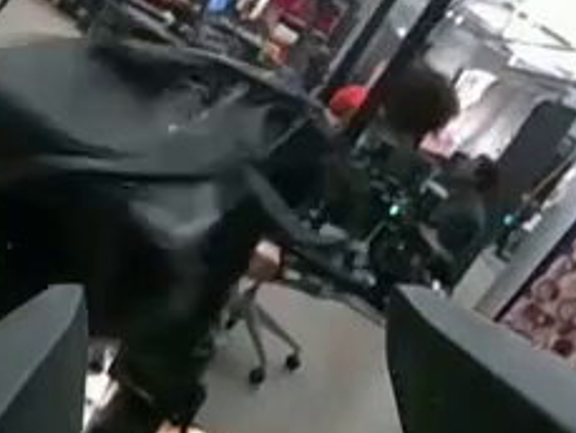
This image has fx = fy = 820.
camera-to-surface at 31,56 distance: 0.25 meters.
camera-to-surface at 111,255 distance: 0.26 meters.
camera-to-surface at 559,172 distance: 4.86 meters.
